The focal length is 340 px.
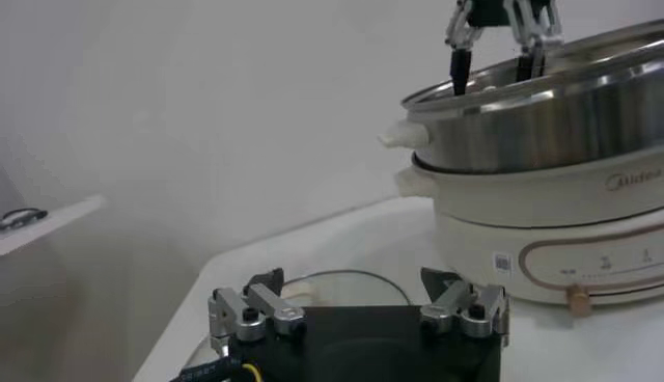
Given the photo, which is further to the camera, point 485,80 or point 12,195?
point 12,195

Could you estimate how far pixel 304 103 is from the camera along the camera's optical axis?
685mm

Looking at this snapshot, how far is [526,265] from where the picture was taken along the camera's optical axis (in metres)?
0.319

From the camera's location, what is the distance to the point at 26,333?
2.565 feet

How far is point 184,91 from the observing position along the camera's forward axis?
665 mm

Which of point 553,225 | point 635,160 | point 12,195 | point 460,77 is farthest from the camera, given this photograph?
point 12,195

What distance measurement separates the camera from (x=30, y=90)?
2.123 ft

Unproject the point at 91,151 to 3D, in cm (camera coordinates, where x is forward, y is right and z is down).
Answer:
(68.4, -49.4, -8.8)

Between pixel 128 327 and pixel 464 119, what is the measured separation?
2.859ft

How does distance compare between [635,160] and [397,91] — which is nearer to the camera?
[635,160]

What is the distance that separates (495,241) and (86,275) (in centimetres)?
84.2

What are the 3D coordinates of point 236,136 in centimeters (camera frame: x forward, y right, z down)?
(69.5, -20.3, -11.8)

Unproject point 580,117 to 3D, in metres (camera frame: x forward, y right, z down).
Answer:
(0.250, 0.182, -0.057)

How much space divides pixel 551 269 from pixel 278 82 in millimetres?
558

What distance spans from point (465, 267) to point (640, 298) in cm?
14.9

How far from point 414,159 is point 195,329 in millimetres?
395

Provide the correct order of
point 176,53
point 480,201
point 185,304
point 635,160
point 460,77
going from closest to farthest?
1. point 635,160
2. point 480,201
3. point 460,77
4. point 185,304
5. point 176,53

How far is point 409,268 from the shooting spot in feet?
1.559

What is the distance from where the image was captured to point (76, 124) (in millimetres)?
669

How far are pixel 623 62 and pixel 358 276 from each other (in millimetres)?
372

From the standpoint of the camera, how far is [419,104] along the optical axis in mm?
344

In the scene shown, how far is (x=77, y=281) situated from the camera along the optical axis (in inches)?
29.88

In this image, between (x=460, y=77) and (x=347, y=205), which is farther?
(x=347, y=205)
